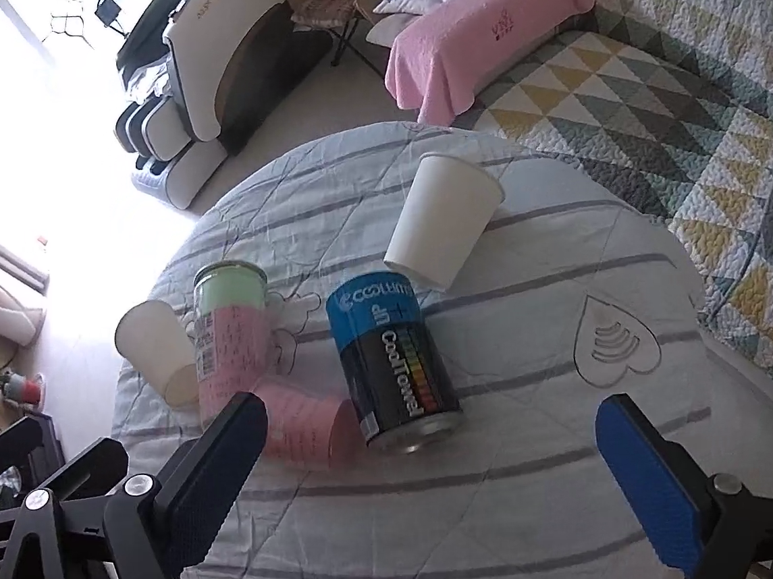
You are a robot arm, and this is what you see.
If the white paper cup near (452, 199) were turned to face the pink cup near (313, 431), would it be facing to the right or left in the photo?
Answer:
Left
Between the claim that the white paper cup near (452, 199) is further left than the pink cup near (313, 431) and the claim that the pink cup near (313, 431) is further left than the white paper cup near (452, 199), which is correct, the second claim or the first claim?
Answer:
The second claim
